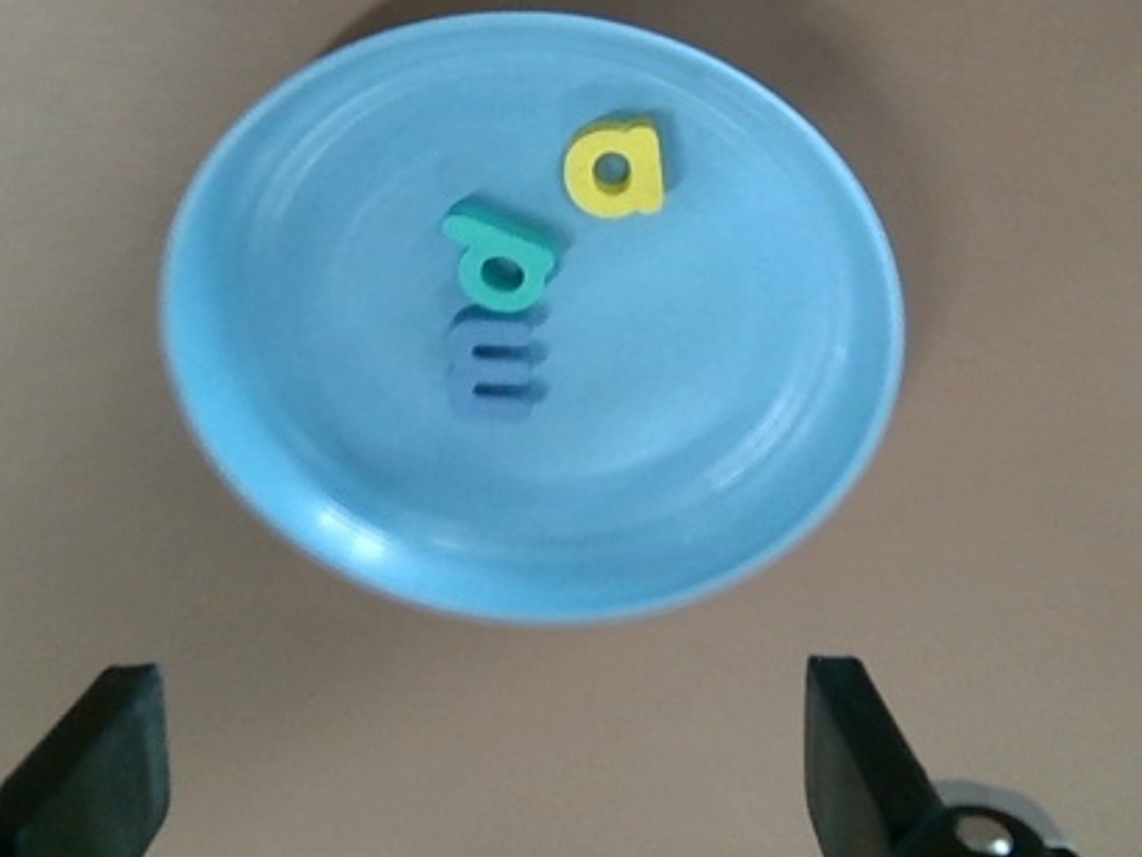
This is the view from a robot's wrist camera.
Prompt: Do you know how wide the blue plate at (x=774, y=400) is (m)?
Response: It's about 0.20 meters across.

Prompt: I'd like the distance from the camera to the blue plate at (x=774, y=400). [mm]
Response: Roughly 316 millimeters.

